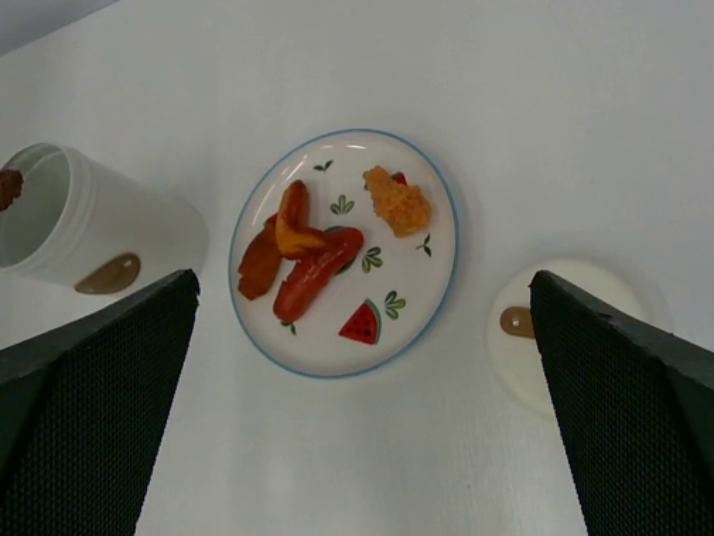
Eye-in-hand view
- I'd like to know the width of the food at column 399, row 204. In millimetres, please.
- 40 millimetres
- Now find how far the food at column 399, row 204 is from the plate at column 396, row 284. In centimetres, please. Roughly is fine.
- 6 centimetres
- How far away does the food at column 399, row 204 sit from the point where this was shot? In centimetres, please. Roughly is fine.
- 42 centimetres
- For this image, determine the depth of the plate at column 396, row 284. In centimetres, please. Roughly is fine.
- 43 centimetres
